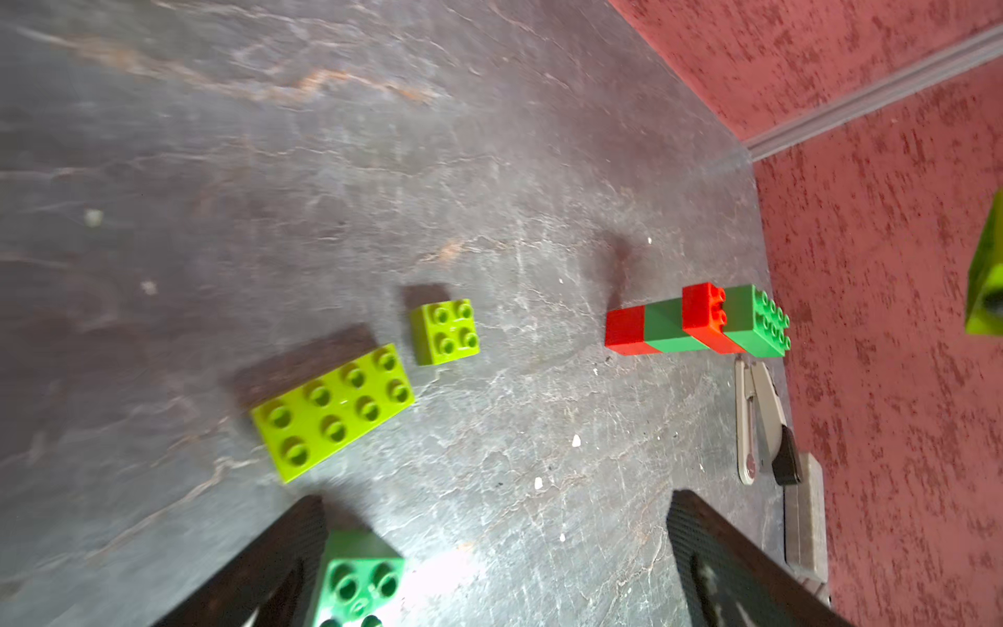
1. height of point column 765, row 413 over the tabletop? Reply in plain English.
Its height is 3.1 centimeters.
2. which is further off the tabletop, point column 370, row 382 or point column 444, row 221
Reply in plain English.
Point column 370, row 382 is higher.
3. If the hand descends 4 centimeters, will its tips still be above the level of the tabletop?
yes
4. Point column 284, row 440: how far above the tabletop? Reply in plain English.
Its height is 2.0 centimeters.
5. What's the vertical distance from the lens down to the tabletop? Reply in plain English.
The camera is at 19.1 centimeters.
